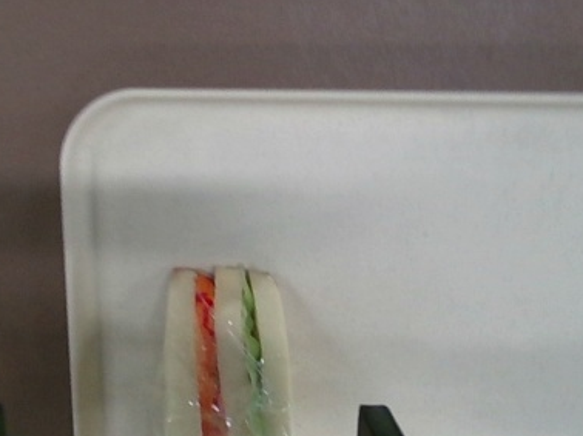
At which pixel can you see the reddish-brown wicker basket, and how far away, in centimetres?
Not in the image
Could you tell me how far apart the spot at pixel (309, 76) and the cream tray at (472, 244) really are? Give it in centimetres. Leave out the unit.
10.1
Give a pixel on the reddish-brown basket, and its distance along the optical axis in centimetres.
Reddish-brown basket not visible
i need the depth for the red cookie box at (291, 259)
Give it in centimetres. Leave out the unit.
Not in this picture
